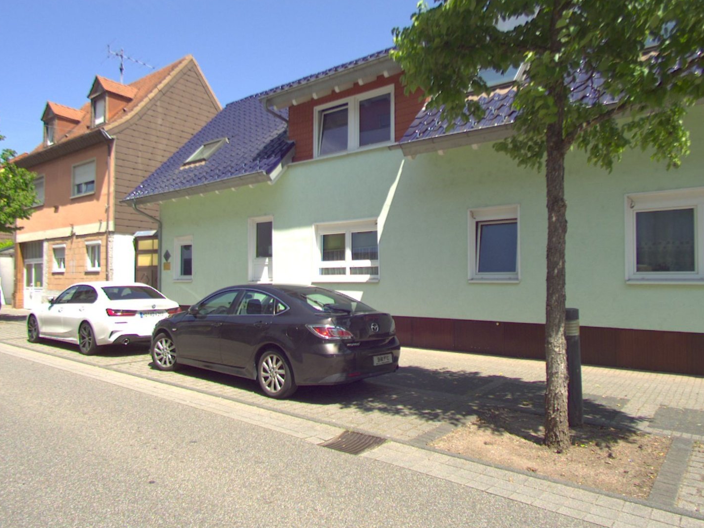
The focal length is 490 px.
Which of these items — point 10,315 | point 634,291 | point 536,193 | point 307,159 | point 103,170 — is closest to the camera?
point 634,291

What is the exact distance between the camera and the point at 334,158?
39.3ft

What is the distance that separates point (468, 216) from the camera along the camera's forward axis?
988 cm

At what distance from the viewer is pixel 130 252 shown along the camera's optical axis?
19.0m

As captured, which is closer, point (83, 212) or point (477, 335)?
point (477, 335)

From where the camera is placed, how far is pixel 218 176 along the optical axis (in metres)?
13.5

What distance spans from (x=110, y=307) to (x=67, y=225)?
13833 millimetres

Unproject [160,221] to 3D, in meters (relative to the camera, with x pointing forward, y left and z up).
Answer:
(16.39, 6.48, 1.40)

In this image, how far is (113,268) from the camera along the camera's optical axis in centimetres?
1842

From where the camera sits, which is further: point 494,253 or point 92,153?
point 92,153

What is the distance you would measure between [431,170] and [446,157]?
0.40 meters

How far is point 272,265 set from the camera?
13355mm

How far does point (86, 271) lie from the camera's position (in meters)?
19.8

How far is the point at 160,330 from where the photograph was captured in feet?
27.0

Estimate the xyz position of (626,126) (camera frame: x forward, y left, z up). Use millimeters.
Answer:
(5954, -3252, 1584)

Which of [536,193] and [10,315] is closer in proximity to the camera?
[536,193]

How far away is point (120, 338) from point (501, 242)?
7.59 meters

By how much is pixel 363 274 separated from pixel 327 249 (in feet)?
4.50

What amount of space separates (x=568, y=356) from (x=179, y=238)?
12080 millimetres

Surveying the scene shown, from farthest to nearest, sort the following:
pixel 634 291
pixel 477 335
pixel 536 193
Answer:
pixel 477 335 → pixel 536 193 → pixel 634 291

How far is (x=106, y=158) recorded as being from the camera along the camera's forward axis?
18.8 metres

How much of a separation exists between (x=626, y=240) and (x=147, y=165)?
1741cm

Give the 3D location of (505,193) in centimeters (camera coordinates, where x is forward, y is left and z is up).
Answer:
(943, -291, 130)
